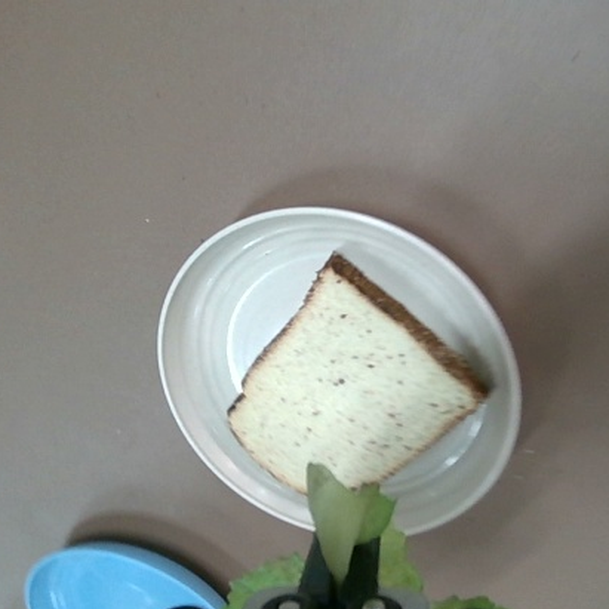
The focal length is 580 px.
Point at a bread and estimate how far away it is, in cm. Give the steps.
Location: (356, 388)
Edge pixels: (274, 338), (415, 454)
Size in the image = √((415 - 274)² + (454 - 338)²) = 183 px
True size ≈ 10.1 cm
Distance from the camera = focal length · true size / size in the image = 580 · 10.1 / 183 = 32.0 cm
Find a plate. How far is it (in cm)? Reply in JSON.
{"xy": [240, 288], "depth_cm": 30.9}
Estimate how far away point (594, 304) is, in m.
0.28
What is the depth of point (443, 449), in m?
0.33
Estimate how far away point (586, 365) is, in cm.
29.5
